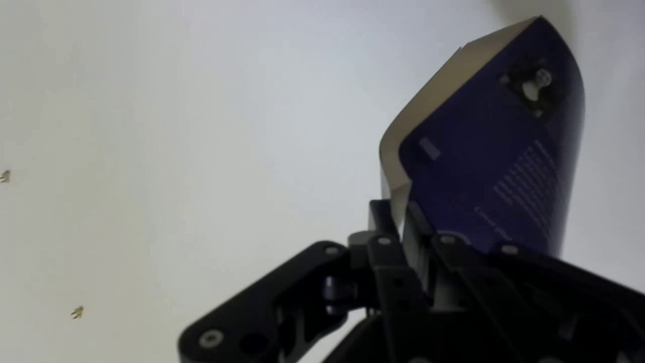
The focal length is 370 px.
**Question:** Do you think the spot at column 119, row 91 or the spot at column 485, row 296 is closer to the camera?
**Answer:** the spot at column 485, row 296

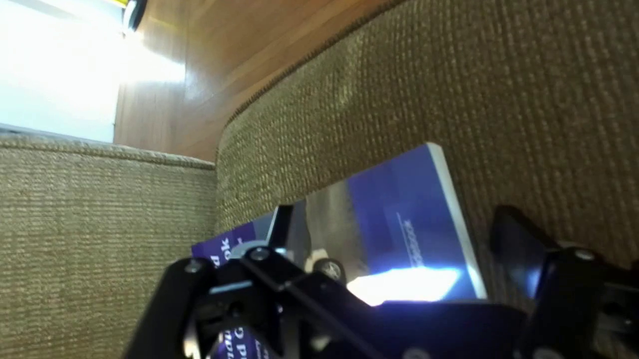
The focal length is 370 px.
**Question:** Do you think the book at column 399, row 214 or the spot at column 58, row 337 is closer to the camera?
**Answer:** the book at column 399, row 214

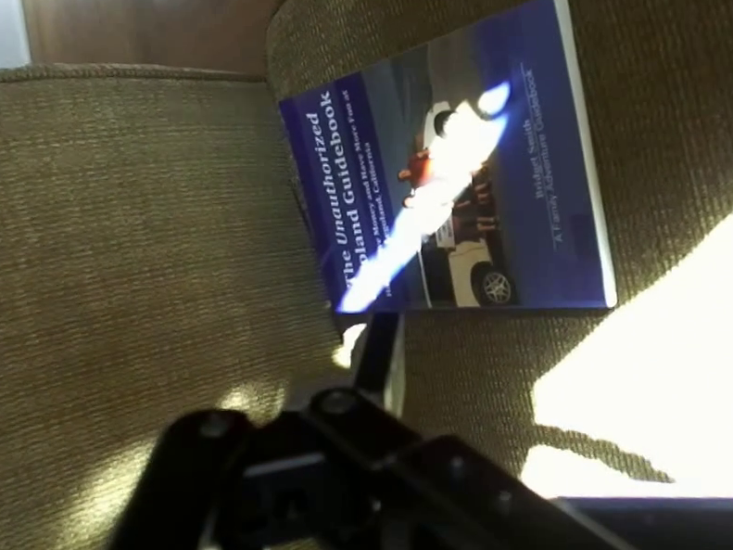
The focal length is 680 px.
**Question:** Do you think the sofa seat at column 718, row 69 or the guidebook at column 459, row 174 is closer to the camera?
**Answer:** the sofa seat

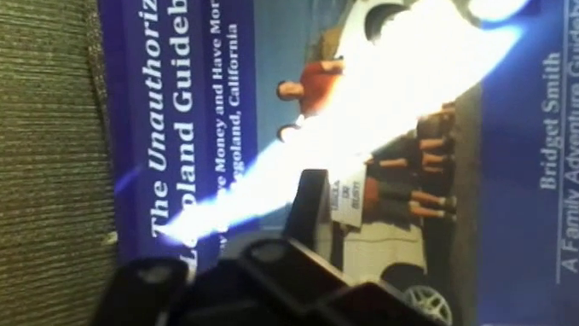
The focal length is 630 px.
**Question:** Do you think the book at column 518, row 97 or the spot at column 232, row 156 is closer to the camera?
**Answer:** the book at column 518, row 97

